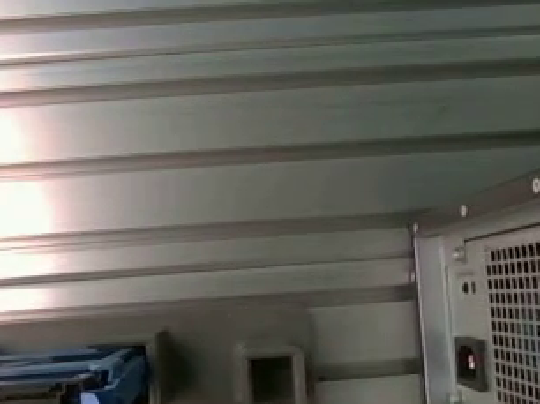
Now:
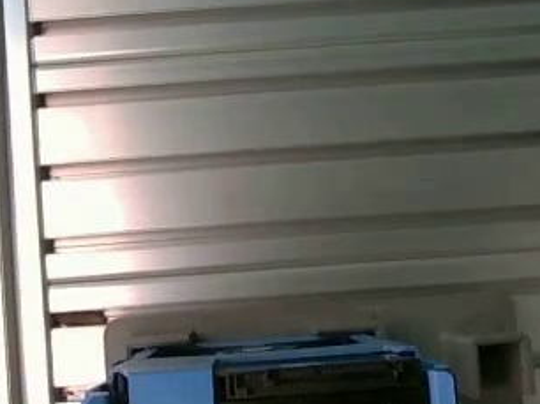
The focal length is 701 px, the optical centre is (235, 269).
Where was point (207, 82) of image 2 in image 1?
[5, 93]
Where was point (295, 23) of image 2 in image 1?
[95, 34]
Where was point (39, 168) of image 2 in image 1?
out of view
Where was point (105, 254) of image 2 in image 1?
out of view
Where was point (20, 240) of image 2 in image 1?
out of view
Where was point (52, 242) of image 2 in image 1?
out of view
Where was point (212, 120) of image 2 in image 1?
[10, 132]
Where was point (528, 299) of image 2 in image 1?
[326, 311]
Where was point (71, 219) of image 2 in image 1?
out of view
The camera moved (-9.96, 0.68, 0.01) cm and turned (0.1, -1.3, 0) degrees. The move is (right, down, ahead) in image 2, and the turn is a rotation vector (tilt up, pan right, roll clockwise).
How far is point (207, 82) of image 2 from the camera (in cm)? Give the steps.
Match in image 1: (5, 93)
Lens distortion: small
Without the rotation = (5, 93) rotated by (-0.1, 1.3, 0) degrees = (23, 96)
Parallax in x = 23 - 207 = -184 px
Pixels from centre = 23 - 235 = -212 px
Depth = (focal length · move right - pixels from centre · move ahead) / parallax = (701 · (-9.96) - (-212) · 0.01) / (-184) = (-6981.96 - (-2.12)) / (-184) = -6979.84 / (-184) = 37.9 cm
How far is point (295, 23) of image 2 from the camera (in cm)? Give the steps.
Match in image 1: (95, 34)
Lens distortion: small
Without the rotation = (95, 34) rotated by (-0.1, 1.3, 0) degrees = (112, 36)
Parallax in x = 112 - 295 = -183 px
Pixels from centre = 112 - 235 = -123 px
Depth = (focal length · move right - pixels from centre · move ahead) / parallax = (701 · (-9.96) - (-123) · 0.01) / (-183) = (-6981.96 - (-1.23)) / (-183) = -6980.73 / (-183) = 38.1 cm
